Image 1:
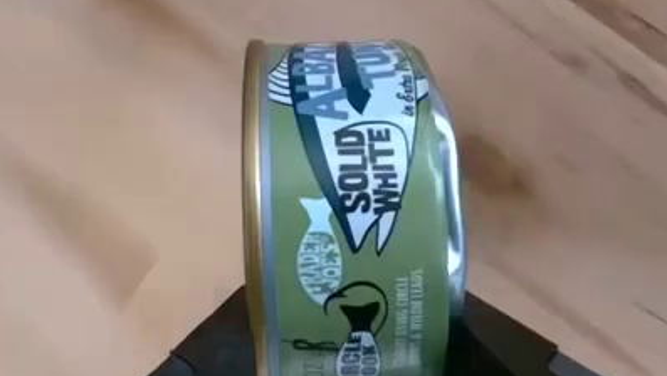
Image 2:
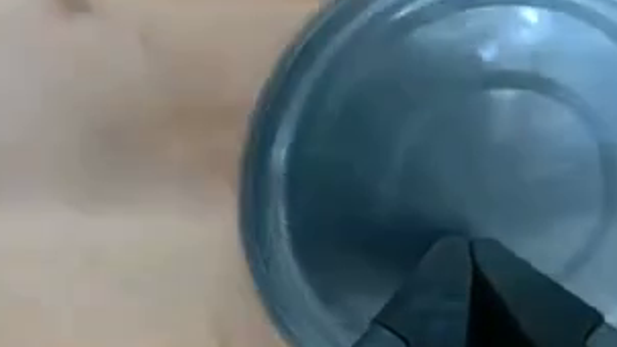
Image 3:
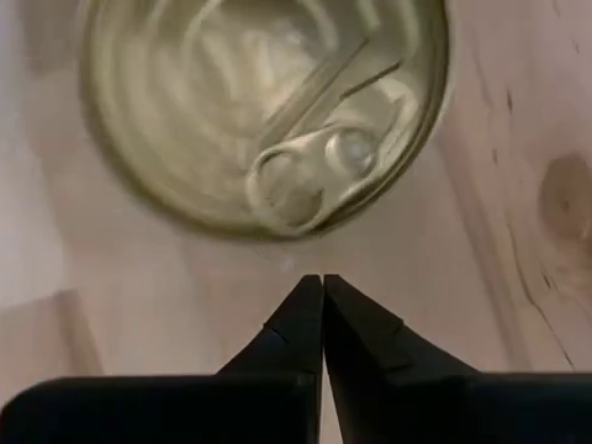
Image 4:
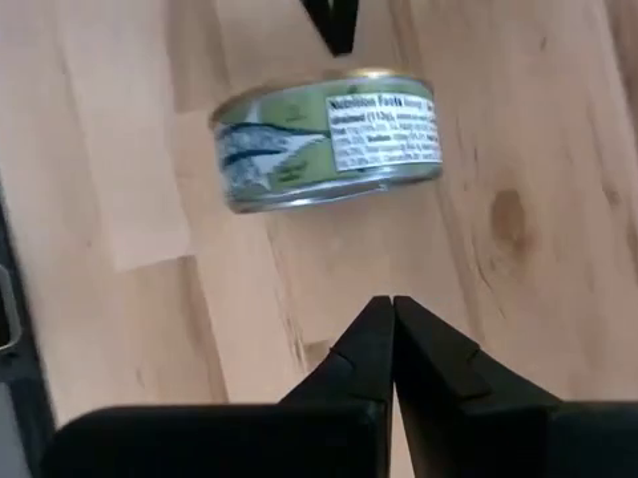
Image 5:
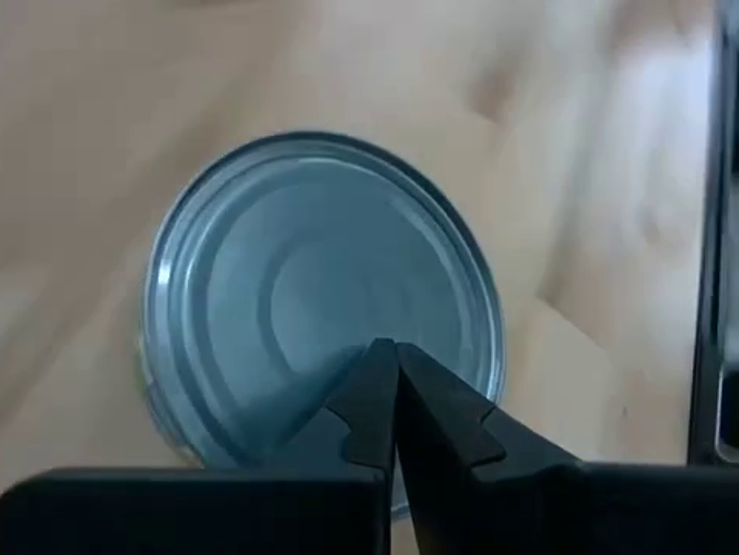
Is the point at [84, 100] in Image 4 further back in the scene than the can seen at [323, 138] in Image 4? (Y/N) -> Y
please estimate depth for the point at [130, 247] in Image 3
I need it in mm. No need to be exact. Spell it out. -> one hundred twenty-nine millimetres
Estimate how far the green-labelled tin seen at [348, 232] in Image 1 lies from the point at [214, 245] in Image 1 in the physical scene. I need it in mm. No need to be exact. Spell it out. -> one hundred sixty-six millimetres
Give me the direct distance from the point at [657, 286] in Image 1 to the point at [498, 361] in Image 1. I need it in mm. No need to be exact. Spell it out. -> one hundred seventy-two millimetres
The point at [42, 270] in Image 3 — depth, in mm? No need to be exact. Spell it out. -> one hundred thirty-two millimetres
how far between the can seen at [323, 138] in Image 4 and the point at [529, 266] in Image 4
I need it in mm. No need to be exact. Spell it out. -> one hundred twenty-eight millimetres
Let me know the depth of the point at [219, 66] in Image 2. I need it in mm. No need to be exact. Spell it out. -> one hundred thirty-two millimetres
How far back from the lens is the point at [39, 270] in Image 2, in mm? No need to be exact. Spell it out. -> one hundred forty-two millimetres
